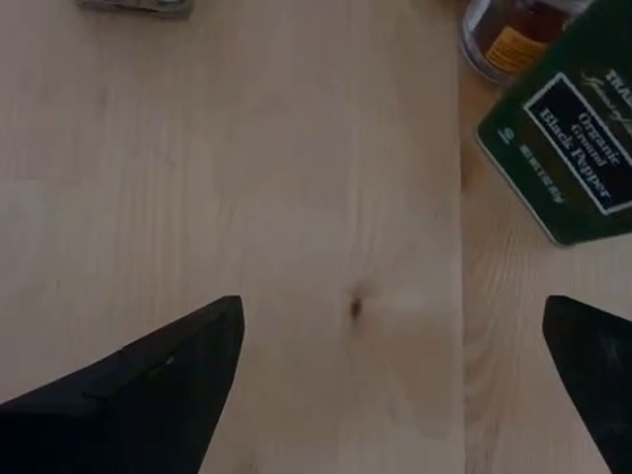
[INFO] the spot at pixel (456, 57) distance from lens (mm): 164
[INFO] the tin near (619, 132) camera depth (mm): 103
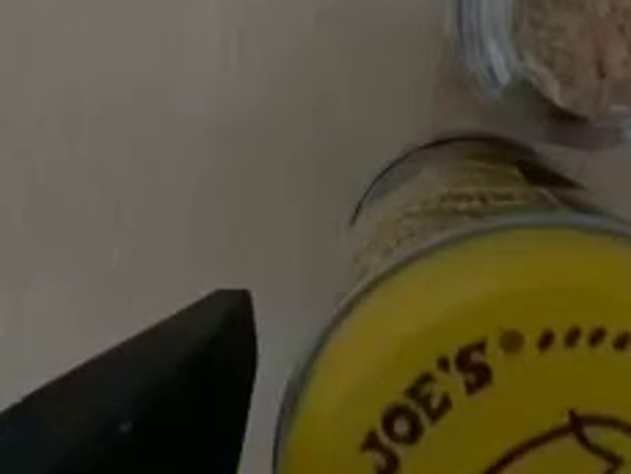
[INFO] the upright yellow-lid jar near (530, 434) distance from lens (mm): 70
[INFO] the spot at pixel (86, 395) camera depth (mm): 81
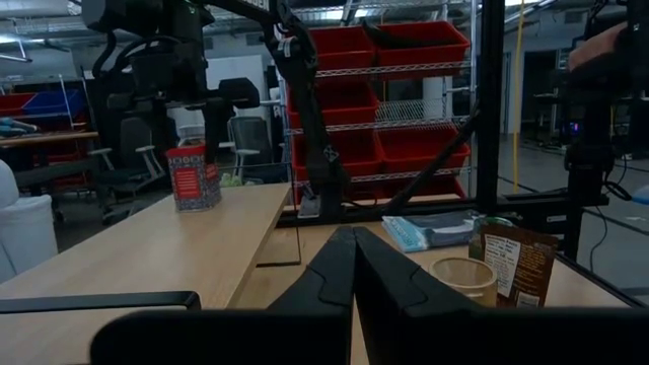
[INFO] the spot at pixel (355, 54) distance from lens (mm): 1939
[INFO] the tin near (193, 174) camera depth (mm): 412
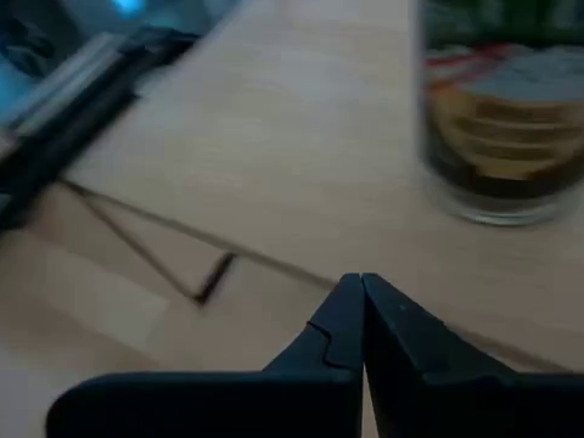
[INFO] the spot at pixel (200, 349) distance from lens (mm): 291
[INFO] the spot at pixel (116, 44) camera depth (mm): 589
